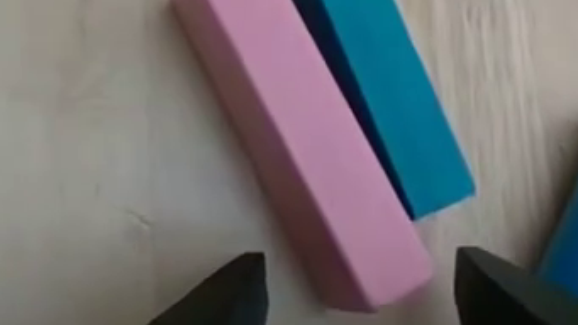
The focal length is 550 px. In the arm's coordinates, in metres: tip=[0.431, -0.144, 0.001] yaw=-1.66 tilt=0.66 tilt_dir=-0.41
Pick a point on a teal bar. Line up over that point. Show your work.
Teal bar: pixel (358, 33)
Spot straight below the gripper: (356, 271)
Gap right in the image ≈ -0.007 m
Gap up in the image ≈ 0.040 m
Image right, in the arm's axes = (cos(yaw), sin(yaw)) = (cos(-1.66), sin(-1.66)) = (-0.089, -0.996)
Image up, in the arm's axes = (-sin(yaw), cos(yaw)) = (0.996, -0.089)
Move = gap right × image right + gap up × image up = -0.007 × (-0.089, -0.996) + 0.040 × (0.996, -0.089) = (0.040, 0.003) m
New position = tip + move = (0.431, -0.144) + (0.040, 0.003) = (0.471, -0.141) m
Length of the move = √(0.040² + 0.003²) = 0.040 m
Lined up before the move (within 0.02 m)? 0.040 ≥ 0.02, so no
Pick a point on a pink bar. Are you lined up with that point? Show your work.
Pink bar: pixel (290, 126)
Spot straight below the gripper: (356, 271)
Gap right in the image ≈ -0.018 m
Gap up in the image ≈ 0.021 m
Image right, in the arm's axes = (cos(yaw), sin(yaw)) = (cos(-1.66), sin(-1.66)) = (-0.089, -0.996)
Image up, in the arm's axes = (-sin(yaw), cos(yaw)) = (0.996, -0.089)
Move = gap right × image right + gap up × image up = -0.018 × (-0.089, -0.996) + 0.021 × (0.996, -0.089) = (0.023, 0.016) m
New position = tip + move = (0.431, -0.144) + (0.023, 0.016) = (0.454, -0.128) m
Length of the move = √(0.023² + 0.016²) = 0.028 m
Lined up (within 0.02 m)? 0.028 ≥ 0.02, so no
